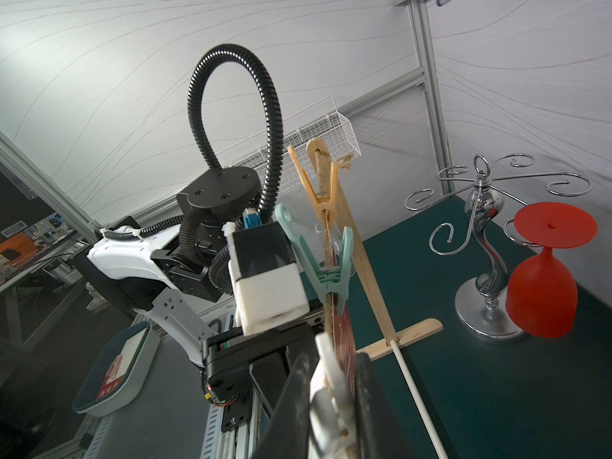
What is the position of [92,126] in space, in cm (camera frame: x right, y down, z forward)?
(-50.3, -22.9, 65.6)

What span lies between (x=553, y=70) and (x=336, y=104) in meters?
0.455

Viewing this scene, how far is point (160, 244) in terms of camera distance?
0.349 metres

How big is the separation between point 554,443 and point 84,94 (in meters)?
1.082

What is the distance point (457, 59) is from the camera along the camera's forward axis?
0.555m

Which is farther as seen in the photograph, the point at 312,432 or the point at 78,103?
the point at 78,103

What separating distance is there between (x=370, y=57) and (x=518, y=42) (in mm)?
339

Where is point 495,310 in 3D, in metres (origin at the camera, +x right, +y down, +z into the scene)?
(0.399, 0.159, 0.511)

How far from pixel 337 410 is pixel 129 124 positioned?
78.5 centimetres

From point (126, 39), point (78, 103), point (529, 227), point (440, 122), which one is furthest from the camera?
point (440, 122)

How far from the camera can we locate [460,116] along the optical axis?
0.630 m

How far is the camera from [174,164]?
2.353ft

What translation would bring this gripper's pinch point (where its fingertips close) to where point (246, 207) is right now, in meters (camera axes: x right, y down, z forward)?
(-0.059, -0.066, 0.128)

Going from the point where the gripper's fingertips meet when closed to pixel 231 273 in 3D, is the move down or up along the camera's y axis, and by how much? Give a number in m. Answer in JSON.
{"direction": "up", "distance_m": 0.027}

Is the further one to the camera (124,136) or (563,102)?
(124,136)

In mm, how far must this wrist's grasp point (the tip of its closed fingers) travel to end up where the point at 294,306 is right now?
41

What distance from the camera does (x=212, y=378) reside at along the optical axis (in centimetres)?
18.5

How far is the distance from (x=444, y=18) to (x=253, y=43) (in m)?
0.439

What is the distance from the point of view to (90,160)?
69.2 cm

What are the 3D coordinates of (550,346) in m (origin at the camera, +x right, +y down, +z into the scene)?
(0.457, 0.204, 0.444)

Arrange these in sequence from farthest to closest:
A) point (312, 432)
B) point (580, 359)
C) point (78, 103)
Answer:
point (78, 103), point (580, 359), point (312, 432)

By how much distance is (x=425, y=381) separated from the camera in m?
0.497

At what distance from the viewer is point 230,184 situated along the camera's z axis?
0.748 ft

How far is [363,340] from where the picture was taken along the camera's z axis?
617mm

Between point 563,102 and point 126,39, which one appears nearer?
point 563,102

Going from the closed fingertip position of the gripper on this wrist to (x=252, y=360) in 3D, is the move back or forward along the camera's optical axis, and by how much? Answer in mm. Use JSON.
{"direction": "forward", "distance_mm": 86}

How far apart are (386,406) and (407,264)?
29.04 inches
